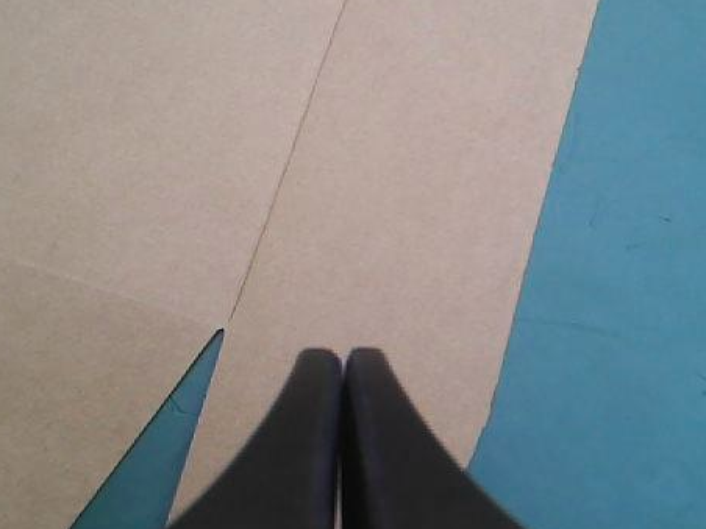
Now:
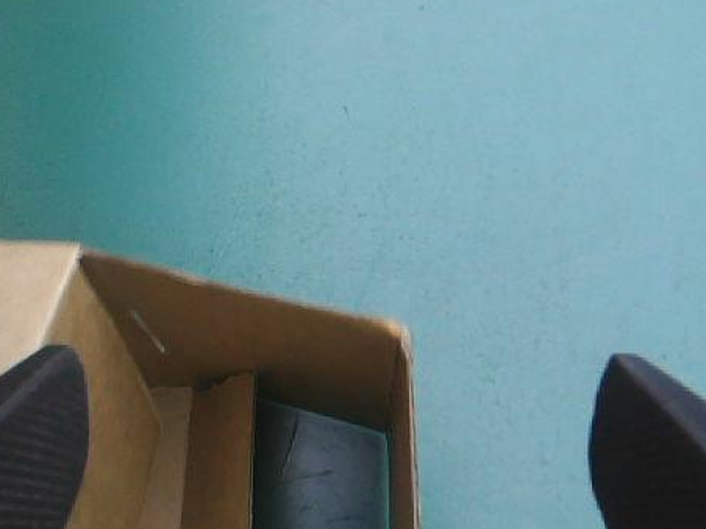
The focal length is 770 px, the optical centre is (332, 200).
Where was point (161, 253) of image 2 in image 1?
out of view
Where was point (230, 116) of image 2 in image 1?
out of view
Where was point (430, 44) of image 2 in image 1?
out of view
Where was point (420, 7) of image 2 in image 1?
out of view
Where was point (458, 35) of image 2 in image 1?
out of view
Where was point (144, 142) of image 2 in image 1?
out of view
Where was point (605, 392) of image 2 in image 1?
on the gripper
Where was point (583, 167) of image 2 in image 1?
out of view
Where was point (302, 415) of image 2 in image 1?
out of view
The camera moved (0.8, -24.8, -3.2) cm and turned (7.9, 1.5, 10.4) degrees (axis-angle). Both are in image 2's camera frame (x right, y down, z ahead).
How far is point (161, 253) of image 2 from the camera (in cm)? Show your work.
Same point in image 1: out of view, so can't triangulate
Depth by eye ≈ 43.3 cm
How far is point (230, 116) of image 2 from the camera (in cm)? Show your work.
Same point in image 1: out of view, so can't triangulate
Depth by eye ≈ 46.6 cm
